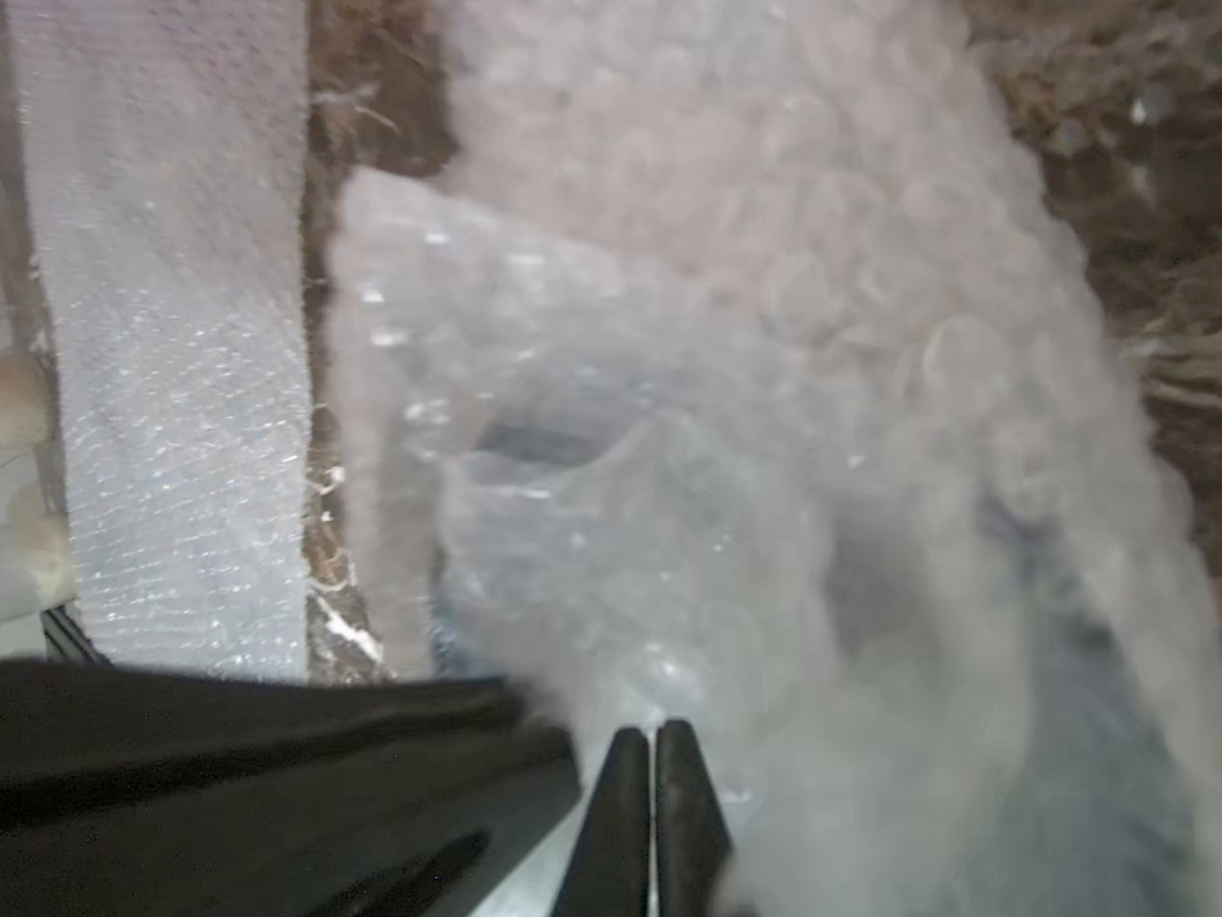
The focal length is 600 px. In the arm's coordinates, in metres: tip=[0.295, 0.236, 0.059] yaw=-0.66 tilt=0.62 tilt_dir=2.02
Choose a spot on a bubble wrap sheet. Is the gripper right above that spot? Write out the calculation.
Bubble wrap sheet: pixel (155, 2)
Where the gripper would land: (781, 606)
Error right in the picture ≈ -0.265 m
Error up in the picture ≈ 0.172 m
Picture right, in the arm's axes = (cos(yaw), sin(yaw)) = (cos(-0.66), sin(-0.66)) = (0.790, -0.613)
Picture up, in the arm's axes = (-sin(yaw), cos(yaw)) = (0.613, 0.790)
Move = error right × picture right + error up × picture up = -0.265 × (0.790, -0.613) + 0.172 × (0.613, 0.790) = (-0.104, 0.298) m
Target = tip + move = (0.295, 0.236) + (-0.104, 0.298) = (0.191, 0.534) m
Length of the move = √((-0.104)² + 0.298²) = 0.316 m
Lined up (within 0.02 m)? 0.316 ≥ 0.02, so no
